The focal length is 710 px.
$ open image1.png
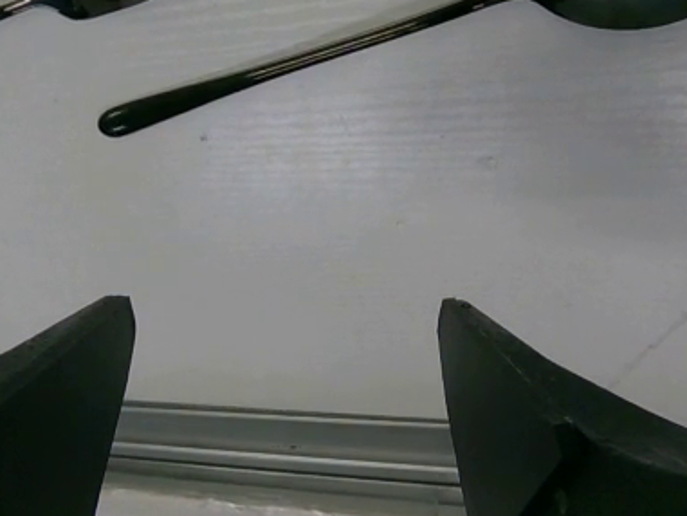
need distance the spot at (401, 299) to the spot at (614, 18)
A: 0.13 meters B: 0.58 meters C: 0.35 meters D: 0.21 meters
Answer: A: 0.13 meters
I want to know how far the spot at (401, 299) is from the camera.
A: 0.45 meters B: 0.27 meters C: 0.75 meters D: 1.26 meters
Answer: B: 0.27 meters
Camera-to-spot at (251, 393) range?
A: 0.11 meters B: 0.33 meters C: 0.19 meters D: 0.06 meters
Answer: B: 0.33 meters
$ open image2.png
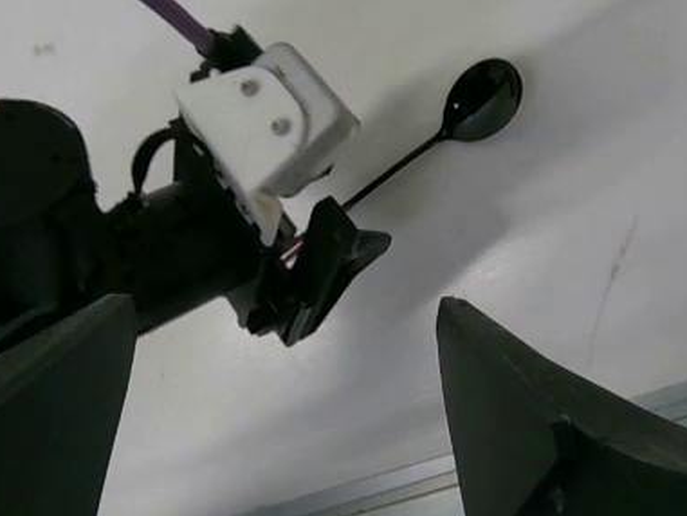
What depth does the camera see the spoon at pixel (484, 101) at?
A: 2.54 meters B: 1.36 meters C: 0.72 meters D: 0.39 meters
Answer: D: 0.39 meters
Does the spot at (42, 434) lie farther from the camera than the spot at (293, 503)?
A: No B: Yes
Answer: A: No
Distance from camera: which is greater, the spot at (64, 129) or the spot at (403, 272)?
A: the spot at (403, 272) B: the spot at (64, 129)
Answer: A: the spot at (403, 272)
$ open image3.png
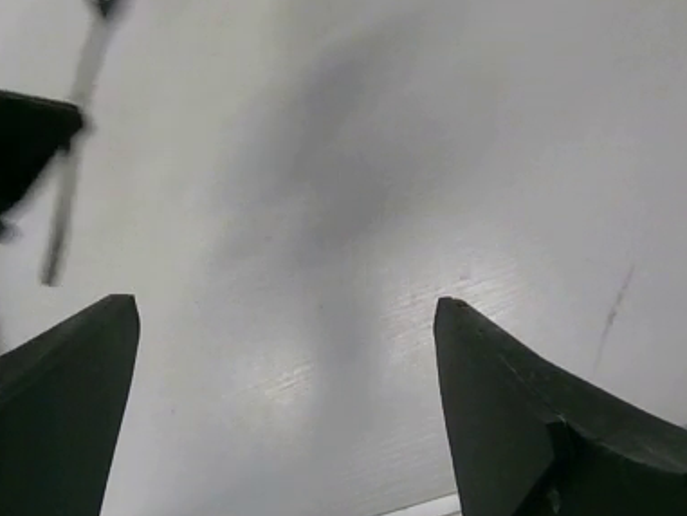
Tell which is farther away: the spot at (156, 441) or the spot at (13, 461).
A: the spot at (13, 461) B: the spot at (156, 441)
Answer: B: the spot at (156, 441)
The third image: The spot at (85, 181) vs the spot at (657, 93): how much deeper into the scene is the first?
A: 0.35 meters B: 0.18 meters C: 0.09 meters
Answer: B: 0.18 meters
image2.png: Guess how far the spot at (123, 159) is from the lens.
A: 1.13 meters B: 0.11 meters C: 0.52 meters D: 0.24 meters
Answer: C: 0.52 meters
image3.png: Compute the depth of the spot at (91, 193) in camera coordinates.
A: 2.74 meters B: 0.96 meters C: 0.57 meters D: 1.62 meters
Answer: C: 0.57 meters
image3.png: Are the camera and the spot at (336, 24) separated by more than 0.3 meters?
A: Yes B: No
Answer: A: Yes
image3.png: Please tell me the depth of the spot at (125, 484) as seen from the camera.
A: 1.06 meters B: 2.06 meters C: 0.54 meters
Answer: C: 0.54 meters
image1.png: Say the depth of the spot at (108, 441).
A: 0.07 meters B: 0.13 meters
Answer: B: 0.13 meters
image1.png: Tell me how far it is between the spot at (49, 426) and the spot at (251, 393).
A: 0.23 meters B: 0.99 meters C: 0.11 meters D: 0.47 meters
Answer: A: 0.23 meters
